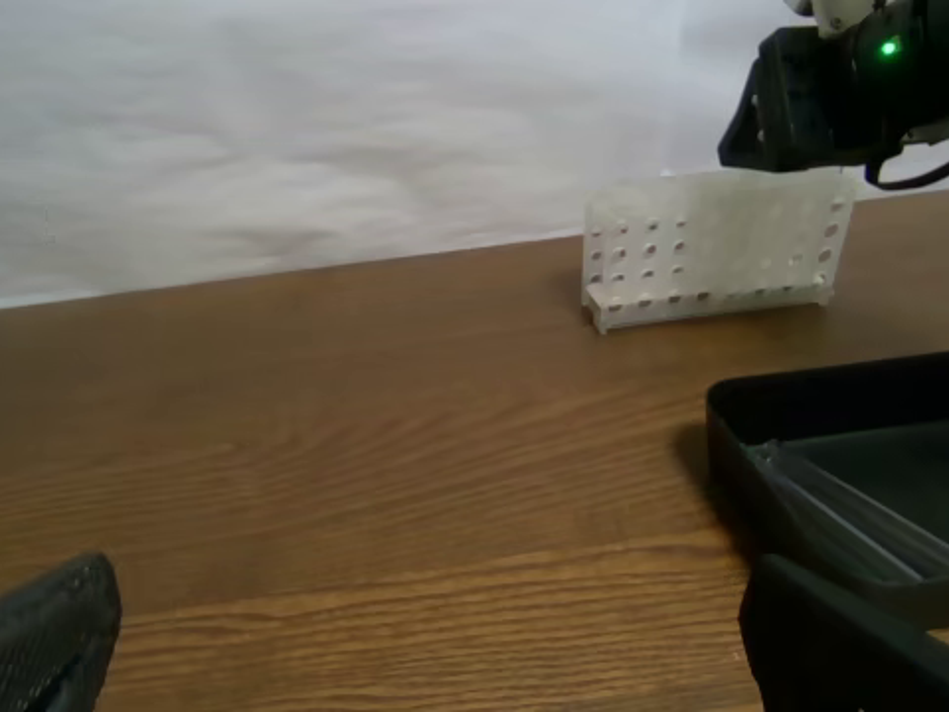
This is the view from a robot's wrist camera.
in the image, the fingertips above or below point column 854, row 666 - above
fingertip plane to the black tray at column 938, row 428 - 233 mm
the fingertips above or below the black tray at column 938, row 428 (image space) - below
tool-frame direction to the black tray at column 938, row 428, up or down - down
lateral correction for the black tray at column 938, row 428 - right
